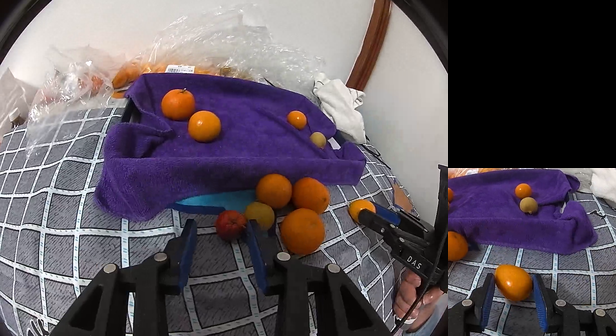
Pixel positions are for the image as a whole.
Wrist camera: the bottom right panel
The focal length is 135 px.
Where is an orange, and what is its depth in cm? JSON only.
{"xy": [514, 283], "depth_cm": 10.8}
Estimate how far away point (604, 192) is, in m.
0.198
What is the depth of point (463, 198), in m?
0.288
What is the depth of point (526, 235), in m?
0.158
